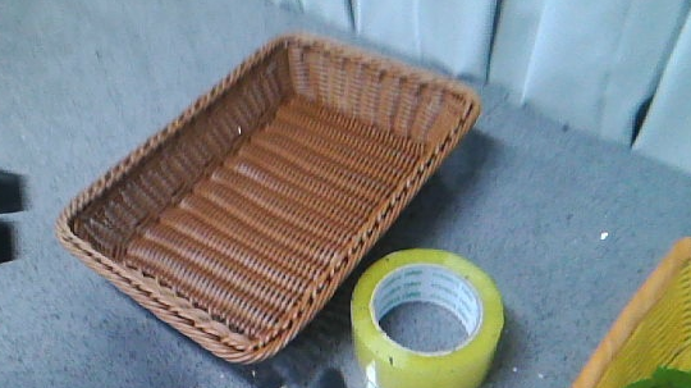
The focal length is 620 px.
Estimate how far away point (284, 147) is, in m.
0.65
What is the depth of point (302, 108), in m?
0.68
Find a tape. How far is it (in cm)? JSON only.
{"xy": [433, 277], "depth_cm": 50.2}
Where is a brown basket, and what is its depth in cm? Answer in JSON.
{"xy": [230, 226], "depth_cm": 58.6}
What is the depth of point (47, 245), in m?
0.61
